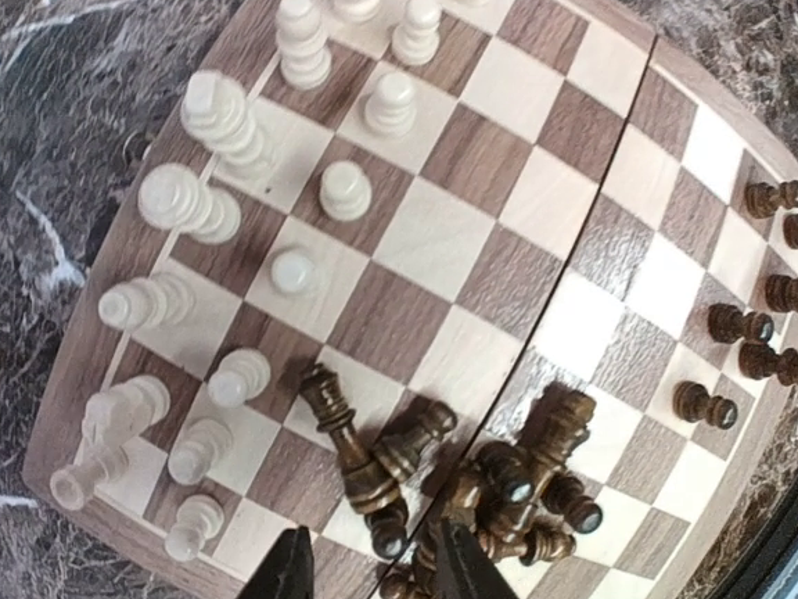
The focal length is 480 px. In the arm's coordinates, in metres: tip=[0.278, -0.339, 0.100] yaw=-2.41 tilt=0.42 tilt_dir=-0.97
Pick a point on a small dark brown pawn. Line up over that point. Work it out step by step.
Small dark brown pawn: pixel (564, 497)
Going straight down, the gripper lands at: (365, 475)
Error right in the picture ~ 0.067 m
Error up in the picture ~ -0.015 m
Picture right, in the arm's axes = (cos(yaw), sin(yaw)) = (cos(-2.41), sin(-2.41)) = (-0.744, -0.668)
Picture up, in the arm's axes = (-sin(yaw), cos(yaw)) = (0.668, -0.744)
Move = error right * picture right + error up * picture up = 0.067 * (-0.744, -0.668) + (-0.015) * (0.668, -0.744) = (-0.060, -0.034) m
Goal = tip + move = (0.278, -0.339) + (-0.060, -0.034) = (0.218, -0.373) m
Length of the move = sqrt((-0.060)**2 + (-0.034)**2) = 0.069 m
Lined up before the move (within 0.02 m)? 0.069 >= 0.02, so no
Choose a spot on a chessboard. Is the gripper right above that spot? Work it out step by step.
Chessboard: pixel (556, 229)
Going straight down, the gripper lands at: (365, 475)
Error right in the picture ~ 0.066 m
Error up in the picture ~ 0.075 m
Picture right, in the arm's axes = (cos(yaw), sin(yaw)) = (cos(-2.41), sin(-2.41)) = (-0.744, -0.668)
Picture up, in the arm's axes = (-sin(yaw), cos(yaw)) = (0.668, -0.744)
Move = error right * picture right + error up * picture up = 0.066 * (-0.744, -0.668) + 0.075 * (0.668, -0.744) = (0.001, -0.100) m
Goal = tip + move = (0.278, -0.339) + (0.001, -0.100) = (0.279, -0.439) m
Length of the move = sqrt(0.001**2 + (-0.100)**2) = 0.100 m
Lined up (within 0.02 m)? 0.100 >= 0.02, so no
